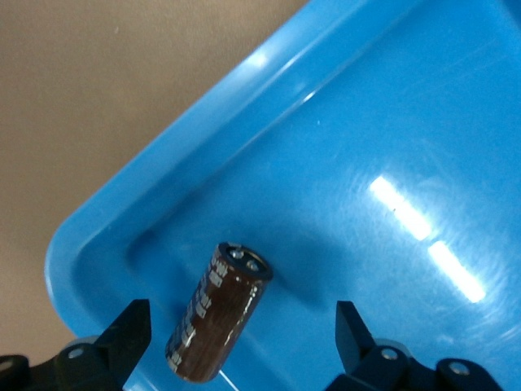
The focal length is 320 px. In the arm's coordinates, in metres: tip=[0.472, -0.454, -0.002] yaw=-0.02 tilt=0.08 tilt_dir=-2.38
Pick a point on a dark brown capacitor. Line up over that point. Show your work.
Dark brown capacitor: pixel (217, 313)
Spot straight below the gripper: (243, 318)
Error right in the image ≈ -0.007 m
Error up in the image ≈ 0.017 m
Image right, in the arm's axes = (cos(yaw), sin(yaw)) = (cos(-0.02), sin(-0.02)) = (1.000, -0.020)
Image up, in the arm's axes = (-sin(yaw), cos(yaw)) = (0.020, 1.000)
Move = error right * image right + error up * image up = -0.007 * (1.000, -0.020) + 0.017 * (0.020, 1.000) = (-0.007, 0.017) m
New position = tip + move = (0.472, -0.454) + (-0.007, 0.017) = (0.465, -0.437) m
Length of the move = sqrt((-0.007)^2 + 0.017^2) = 0.018 m
Lined up already (within 0.02 m)? 0.018 < 0.02, so yes
